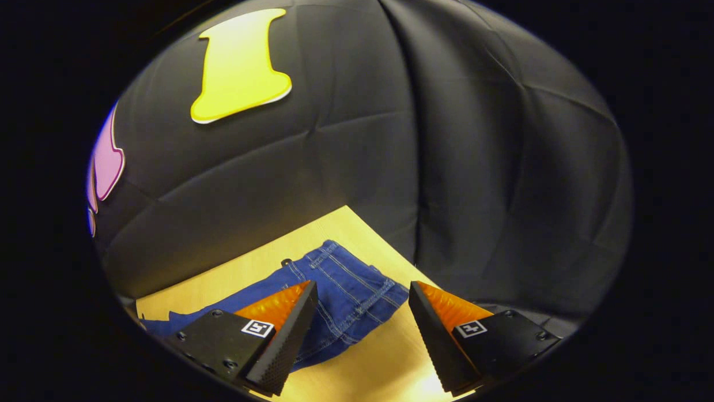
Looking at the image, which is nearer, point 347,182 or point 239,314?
point 239,314

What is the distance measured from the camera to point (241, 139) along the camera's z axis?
0.204 meters

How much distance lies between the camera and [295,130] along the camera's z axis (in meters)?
0.244

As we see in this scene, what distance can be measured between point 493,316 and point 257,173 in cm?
31.0

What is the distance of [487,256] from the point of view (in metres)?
0.445

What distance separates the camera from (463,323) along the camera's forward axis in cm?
6.4

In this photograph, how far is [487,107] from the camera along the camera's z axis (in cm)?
29.1

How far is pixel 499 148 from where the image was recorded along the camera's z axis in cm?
32.6

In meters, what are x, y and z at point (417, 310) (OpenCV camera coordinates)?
(0.043, 0.088, 0.105)

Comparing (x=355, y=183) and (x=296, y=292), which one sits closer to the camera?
(x=296, y=292)

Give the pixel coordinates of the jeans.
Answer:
[340, 288]

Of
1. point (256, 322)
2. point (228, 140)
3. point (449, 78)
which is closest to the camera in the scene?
point (256, 322)

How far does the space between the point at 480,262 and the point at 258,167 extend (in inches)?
25.89

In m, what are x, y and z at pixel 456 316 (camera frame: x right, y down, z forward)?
(0.057, 0.074, 0.074)

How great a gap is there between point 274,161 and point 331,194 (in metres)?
0.133

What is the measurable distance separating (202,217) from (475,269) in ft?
2.435

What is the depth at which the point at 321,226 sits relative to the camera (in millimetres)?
359

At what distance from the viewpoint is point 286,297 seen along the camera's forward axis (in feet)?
0.358
